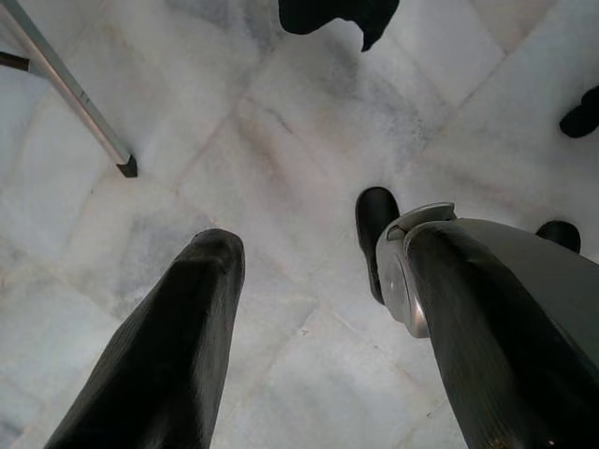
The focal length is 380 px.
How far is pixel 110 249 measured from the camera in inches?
25.86

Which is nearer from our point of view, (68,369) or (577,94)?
(577,94)

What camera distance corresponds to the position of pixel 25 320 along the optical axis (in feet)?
2.240

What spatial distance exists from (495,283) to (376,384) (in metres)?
0.655

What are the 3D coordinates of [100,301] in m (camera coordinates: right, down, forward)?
(-0.364, 0.136, 0.670)

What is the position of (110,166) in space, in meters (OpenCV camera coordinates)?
(-0.329, -0.100, 0.637)

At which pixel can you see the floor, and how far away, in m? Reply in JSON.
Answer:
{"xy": [281, 141], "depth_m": 0.618}

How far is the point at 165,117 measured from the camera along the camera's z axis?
62.3 cm

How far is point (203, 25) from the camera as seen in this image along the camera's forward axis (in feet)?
1.974

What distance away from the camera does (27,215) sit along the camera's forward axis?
0.658 meters

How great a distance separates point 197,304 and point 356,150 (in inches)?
22.56

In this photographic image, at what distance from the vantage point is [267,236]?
2.097 feet

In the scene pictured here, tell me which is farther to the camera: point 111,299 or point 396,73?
point 111,299

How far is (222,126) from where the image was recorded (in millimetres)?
620

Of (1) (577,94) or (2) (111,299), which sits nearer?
(1) (577,94)

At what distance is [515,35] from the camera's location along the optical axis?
22.82 inches

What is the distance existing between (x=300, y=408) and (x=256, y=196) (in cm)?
38.1

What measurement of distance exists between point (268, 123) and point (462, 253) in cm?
56.9
